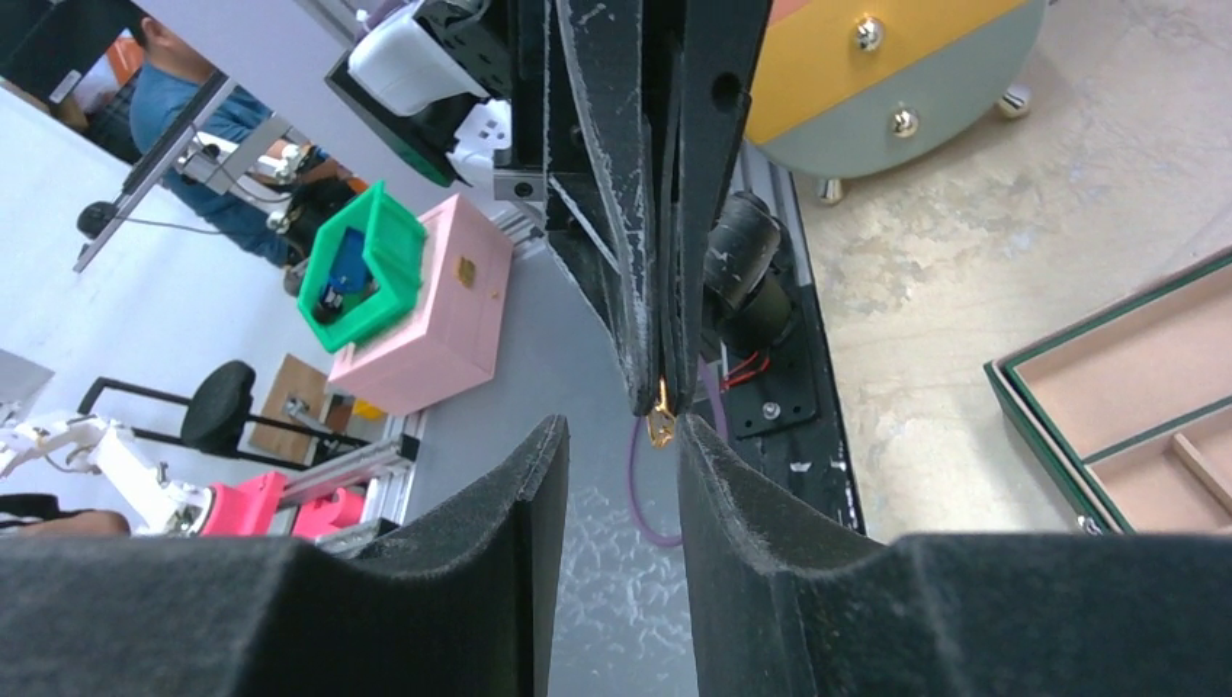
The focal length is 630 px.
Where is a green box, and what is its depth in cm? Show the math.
Location: (374, 214)
Endpoints: (303, 317), (420, 224)
Size in pixels = √((420 − 303)² + (317 − 224)²) = 149 px
Physical size ≈ 17.4 cm
Distance = focal length × physical size ÷ size in pixels = 630 × 17.4 ÷ 149 = 73.6 cm
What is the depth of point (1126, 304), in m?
0.328
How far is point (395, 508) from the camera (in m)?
0.746
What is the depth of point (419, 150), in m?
0.484
